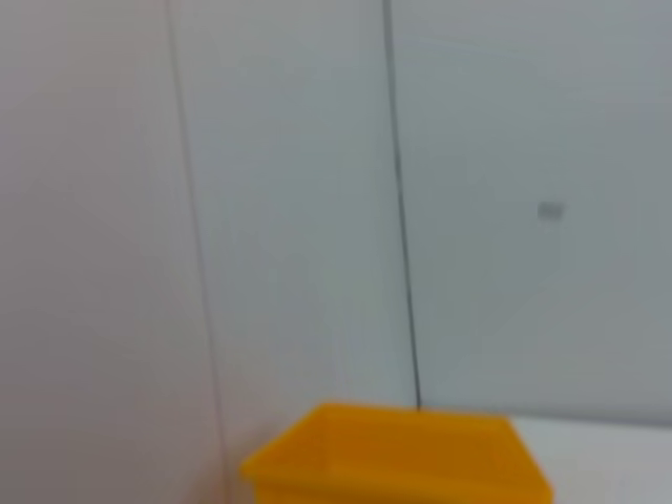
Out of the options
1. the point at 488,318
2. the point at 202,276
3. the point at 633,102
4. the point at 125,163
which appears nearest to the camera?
the point at 125,163

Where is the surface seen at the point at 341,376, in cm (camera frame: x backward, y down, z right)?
(-75.9, 14.5, 1.5)

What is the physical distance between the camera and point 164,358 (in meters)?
0.53

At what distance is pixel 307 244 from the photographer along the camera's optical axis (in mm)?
706

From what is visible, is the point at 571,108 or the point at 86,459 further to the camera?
the point at 571,108

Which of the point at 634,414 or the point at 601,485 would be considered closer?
the point at 601,485

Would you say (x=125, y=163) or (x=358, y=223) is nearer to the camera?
(x=125, y=163)

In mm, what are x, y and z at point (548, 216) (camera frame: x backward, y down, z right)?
(-804, -47, 274)

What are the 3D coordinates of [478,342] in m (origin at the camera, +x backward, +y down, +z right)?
(-0.870, 0.120, 0.202)

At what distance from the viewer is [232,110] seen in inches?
23.89

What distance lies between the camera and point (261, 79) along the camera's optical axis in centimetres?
64.6

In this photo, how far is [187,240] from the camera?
55.3 centimetres

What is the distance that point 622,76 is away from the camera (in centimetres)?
74.5

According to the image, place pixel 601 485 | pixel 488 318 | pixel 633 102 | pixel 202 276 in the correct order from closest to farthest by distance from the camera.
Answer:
pixel 202 276 < pixel 601 485 < pixel 633 102 < pixel 488 318

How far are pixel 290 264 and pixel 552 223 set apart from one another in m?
0.35

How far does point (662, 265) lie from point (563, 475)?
0.27 meters

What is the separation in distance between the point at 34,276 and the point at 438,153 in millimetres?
564

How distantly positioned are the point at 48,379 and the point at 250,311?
0.22 m

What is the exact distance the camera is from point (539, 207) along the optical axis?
80.8 cm

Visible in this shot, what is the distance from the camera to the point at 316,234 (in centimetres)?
72.3

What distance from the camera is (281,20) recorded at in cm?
67.8

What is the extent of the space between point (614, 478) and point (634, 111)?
40.9 centimetres

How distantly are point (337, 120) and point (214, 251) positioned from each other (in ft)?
0.89
